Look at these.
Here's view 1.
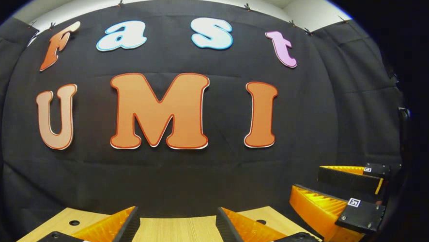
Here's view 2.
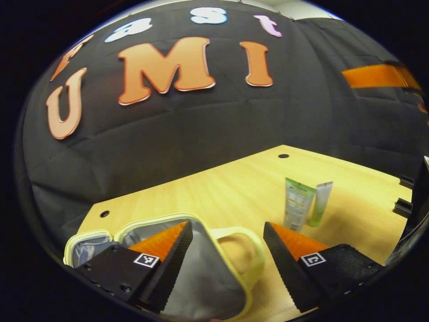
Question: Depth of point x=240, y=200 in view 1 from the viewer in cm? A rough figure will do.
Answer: 66 centimeters

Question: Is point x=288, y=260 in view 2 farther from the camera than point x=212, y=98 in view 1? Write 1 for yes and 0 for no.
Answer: 0

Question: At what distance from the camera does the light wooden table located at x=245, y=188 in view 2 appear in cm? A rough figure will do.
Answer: 47 centimeters

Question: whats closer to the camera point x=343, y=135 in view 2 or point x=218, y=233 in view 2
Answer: point x=218, y=233 in view 2

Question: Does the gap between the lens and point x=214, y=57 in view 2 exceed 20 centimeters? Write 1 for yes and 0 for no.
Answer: 1

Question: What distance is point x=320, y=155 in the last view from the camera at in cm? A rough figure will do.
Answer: 58 centimeters

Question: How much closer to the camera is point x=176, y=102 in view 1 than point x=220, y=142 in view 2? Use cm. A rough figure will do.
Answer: 9 centimeters

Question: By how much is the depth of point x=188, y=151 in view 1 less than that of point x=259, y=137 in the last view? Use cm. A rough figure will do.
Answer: 12 centimeters

